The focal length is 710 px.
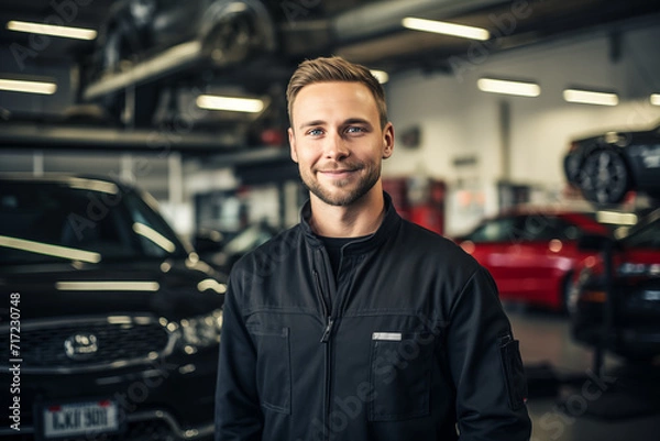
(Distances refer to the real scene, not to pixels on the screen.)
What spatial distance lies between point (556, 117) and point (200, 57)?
32.3 ft

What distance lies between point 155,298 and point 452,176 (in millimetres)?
15388

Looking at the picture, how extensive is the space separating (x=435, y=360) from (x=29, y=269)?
216cm

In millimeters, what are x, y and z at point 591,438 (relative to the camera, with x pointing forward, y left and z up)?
(3994, -1468, -1224)

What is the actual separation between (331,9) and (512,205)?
8.90 meters

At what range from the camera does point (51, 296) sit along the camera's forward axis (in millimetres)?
2779

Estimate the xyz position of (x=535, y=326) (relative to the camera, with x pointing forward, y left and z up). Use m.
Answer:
(7.95, -2.30, -1.18)

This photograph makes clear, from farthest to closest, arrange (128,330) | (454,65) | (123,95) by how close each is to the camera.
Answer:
1. (454,65)
2. (123,95)
3. (128,330)

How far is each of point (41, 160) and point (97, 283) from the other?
53.2ft

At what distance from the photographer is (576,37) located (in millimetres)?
14641

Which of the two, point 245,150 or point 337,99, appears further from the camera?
point 245,150

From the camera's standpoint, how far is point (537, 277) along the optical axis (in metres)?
8.80

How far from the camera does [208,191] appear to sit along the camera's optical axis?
16.1m

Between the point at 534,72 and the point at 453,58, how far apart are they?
6.08m

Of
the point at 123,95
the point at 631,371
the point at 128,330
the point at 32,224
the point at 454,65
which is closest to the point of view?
the point at 128,330

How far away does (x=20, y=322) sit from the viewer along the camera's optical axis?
8.64 feet

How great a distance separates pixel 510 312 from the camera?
9219 mm

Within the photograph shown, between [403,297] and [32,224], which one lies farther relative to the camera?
[32,224]

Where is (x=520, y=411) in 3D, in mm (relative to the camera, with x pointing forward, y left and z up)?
(1489, -400, -401)

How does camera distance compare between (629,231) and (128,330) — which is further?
(629,231)

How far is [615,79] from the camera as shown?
14.0 metres

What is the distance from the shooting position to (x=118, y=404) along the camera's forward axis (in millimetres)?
2602

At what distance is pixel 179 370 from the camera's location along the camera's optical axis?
108 inches
